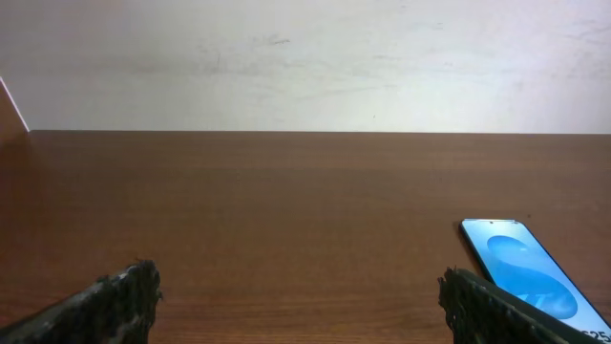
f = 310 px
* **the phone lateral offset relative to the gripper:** Right: 8.5 inches.
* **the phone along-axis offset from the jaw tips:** 6.5 inches.
